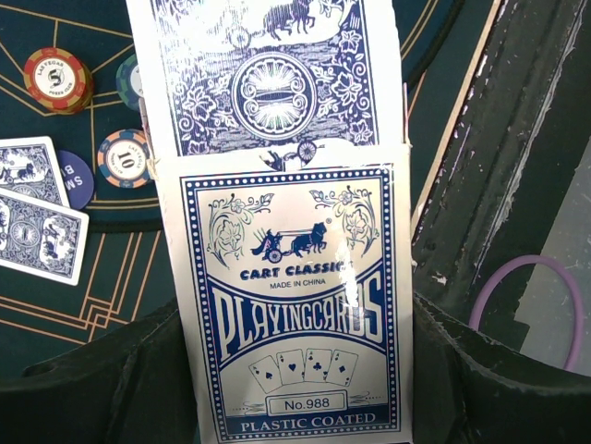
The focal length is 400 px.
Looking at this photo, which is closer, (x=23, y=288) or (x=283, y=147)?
(x=283, y=147)

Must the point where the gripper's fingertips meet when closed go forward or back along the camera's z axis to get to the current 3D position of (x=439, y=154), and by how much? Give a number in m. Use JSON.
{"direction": "forward", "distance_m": 0.171}

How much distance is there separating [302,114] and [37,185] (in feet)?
0.94

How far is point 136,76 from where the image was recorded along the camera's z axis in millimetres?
290

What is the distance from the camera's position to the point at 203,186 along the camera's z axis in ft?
0.33

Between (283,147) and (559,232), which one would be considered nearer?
(283,147)

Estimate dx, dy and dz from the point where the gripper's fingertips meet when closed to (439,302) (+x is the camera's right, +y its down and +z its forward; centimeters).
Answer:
(12.0, 4.4, 18.5)

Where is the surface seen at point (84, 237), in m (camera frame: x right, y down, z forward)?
(-0.161, 0.012, 0.316)

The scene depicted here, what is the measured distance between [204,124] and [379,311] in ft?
0.22

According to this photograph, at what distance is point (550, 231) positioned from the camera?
1.060ft

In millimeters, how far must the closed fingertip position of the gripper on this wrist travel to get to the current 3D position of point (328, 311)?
42

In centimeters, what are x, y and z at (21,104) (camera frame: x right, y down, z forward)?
(-20.0, -8.5, 30.5)

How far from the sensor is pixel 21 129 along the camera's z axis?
30.7cm

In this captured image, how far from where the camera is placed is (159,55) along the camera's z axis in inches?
3.76

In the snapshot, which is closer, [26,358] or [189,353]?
[189,353]

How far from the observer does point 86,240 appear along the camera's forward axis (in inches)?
12.66

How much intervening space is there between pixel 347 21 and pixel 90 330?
0.33 meters

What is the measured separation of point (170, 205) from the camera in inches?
3.94

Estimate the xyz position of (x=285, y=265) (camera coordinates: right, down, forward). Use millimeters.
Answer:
(-2, 11, 104)

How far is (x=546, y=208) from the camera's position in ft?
1.05

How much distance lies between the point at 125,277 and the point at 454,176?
28.1 centimetres

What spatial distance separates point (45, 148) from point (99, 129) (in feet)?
0.13

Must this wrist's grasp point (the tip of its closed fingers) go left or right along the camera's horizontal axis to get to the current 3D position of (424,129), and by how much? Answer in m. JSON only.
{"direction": "right", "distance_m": 0.101}

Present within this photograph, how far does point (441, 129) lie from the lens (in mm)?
316

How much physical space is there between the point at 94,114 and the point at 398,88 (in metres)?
0.28
